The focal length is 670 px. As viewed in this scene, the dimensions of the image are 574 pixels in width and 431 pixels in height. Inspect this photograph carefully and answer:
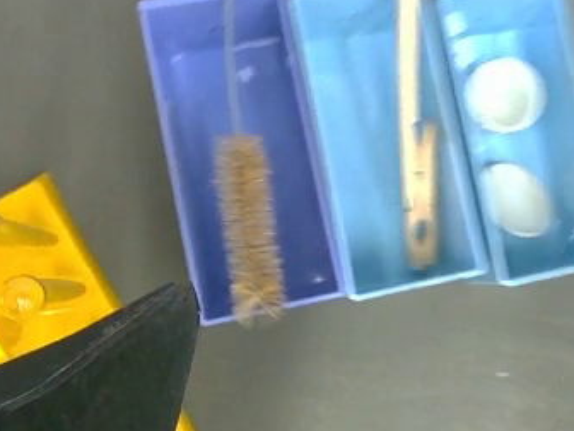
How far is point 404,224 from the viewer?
41.6 centimetres

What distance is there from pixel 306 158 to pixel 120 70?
0.125m

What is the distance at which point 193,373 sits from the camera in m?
0.407

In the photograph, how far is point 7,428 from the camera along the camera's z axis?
0.272ft

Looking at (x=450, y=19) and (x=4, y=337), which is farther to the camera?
(x=450, y=19)

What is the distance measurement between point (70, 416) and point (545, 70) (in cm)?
37.6

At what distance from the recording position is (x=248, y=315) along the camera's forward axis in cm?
33.9

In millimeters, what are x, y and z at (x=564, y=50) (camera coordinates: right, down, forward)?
(162, -97, 372)

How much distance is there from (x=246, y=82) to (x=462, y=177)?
151 millimetres

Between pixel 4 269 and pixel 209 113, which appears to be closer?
pixel 4 269

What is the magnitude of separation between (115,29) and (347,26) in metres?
0.143

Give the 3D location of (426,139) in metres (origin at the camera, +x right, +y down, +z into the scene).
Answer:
(0.080, -0.044, 0.376)

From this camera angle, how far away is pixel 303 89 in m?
0.354

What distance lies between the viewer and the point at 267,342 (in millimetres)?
410

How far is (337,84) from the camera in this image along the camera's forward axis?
425mm

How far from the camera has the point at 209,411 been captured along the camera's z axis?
0.405 metres

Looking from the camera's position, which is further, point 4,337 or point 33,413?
point 4,337

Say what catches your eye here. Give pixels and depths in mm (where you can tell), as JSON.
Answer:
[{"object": "tan wooden stick", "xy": [415, 161], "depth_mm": 380}, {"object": "wire brush", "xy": [245, 230]}]
